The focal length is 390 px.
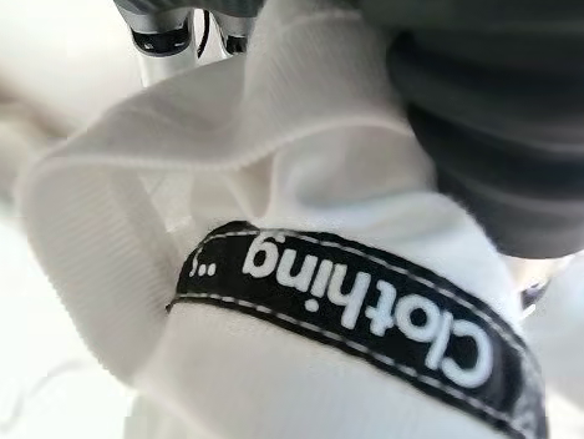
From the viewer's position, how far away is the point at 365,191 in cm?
7.1

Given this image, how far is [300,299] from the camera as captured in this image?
0.226 feet

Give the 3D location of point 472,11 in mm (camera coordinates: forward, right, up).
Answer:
(51, 23, 27)

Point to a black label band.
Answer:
[366, 316]

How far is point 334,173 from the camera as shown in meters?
0.070

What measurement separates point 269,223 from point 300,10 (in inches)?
1.53

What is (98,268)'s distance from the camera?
0.300ft

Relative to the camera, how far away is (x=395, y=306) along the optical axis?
0.220 ft

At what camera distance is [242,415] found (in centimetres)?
6.6

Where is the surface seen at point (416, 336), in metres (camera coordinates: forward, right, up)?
(0.066, 0.021, -0.020)

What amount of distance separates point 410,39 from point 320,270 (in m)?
0.040

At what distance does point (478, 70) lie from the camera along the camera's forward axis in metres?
0.056

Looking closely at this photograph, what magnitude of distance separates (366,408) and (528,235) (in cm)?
4.3

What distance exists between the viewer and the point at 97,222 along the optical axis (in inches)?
3.52

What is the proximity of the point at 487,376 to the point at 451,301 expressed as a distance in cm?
1.4
